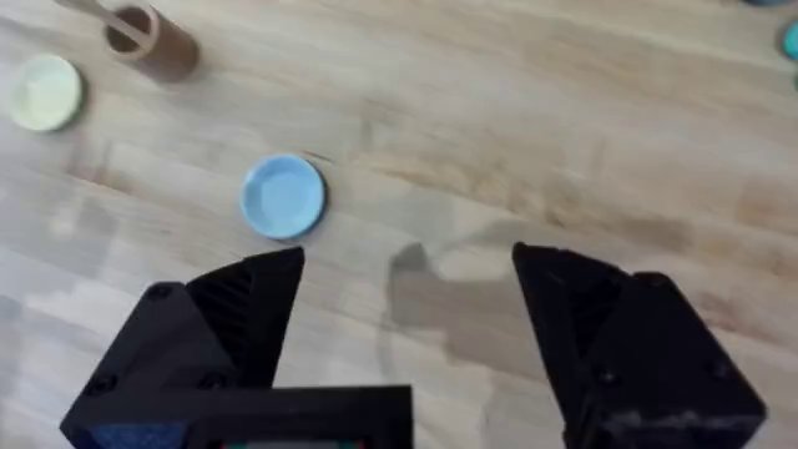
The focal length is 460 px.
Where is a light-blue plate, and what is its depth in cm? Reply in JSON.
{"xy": [283, 200], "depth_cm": 43.0}
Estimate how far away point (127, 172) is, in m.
0.46
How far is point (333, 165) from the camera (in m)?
0.43
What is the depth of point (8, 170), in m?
0.48
